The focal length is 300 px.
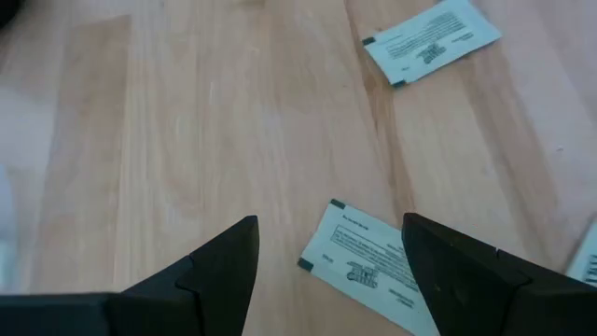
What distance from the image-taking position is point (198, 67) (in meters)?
0.179

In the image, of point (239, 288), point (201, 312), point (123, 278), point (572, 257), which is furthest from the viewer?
point (123, 278)

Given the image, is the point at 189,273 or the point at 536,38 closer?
the point at 189,273

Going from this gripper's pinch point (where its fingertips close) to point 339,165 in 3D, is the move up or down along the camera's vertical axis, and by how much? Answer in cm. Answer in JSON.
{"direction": "up", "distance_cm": 2.2}

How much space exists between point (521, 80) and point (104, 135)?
225 millimetres

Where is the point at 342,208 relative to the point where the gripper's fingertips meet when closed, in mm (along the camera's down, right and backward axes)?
(-2, 9, -30)

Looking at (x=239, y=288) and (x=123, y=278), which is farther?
(x=123, y=278)

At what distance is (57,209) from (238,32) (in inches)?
5.68

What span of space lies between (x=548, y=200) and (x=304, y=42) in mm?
141

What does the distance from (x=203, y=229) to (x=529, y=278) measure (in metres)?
0.128

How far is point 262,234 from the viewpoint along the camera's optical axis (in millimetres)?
142

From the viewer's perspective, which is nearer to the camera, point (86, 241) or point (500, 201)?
point (500, 201)

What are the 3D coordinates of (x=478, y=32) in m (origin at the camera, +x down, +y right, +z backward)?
(-0.072, 0.092, -0.155)

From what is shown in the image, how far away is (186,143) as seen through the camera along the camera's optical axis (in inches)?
6.47

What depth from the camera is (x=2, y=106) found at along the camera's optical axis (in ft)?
0.643

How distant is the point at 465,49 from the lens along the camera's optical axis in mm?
153

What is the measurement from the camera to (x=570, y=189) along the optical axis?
0.126 m

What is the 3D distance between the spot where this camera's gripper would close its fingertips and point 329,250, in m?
0.030

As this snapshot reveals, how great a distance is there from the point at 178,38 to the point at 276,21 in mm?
63

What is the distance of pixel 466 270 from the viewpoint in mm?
71

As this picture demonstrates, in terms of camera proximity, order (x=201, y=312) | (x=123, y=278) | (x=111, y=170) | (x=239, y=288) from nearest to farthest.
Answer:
(x=201, y=312), (x=239, y=288), (x=123, y=278), (x=111, y=170)

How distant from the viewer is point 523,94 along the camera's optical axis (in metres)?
0.142

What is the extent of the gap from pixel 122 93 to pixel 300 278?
0.500 ft

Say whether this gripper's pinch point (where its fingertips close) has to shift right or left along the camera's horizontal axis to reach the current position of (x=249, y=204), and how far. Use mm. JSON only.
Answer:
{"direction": "left", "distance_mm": 35}

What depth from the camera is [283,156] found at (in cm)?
15.3

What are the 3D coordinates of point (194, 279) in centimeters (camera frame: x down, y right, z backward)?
(2.3, -2.2, -6.3)

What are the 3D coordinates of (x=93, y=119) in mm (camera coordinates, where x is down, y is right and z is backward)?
(-31, -125, -181)
